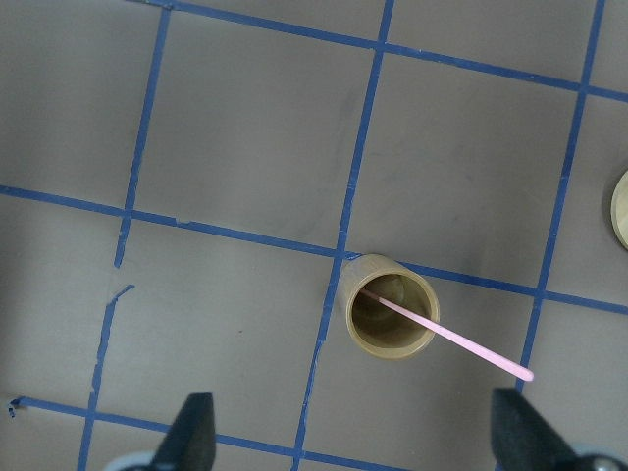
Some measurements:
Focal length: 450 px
[request] Find the depth of the spot at [495, 191]. Tell me briefly.
[reply] The spot at [495, 191] sits 525 millimetres from the camera.
[request] Find the depth of the spot at [406, 138]. Tell me briefly.
[reply] The spot at [406, 138] sits 521 millimetres from the camera.
[request] Find the depth of the spot at [388, 260]. Tell me briefly.
[reply] The spot at [388, 260] sits 472 millimetres from the camera.
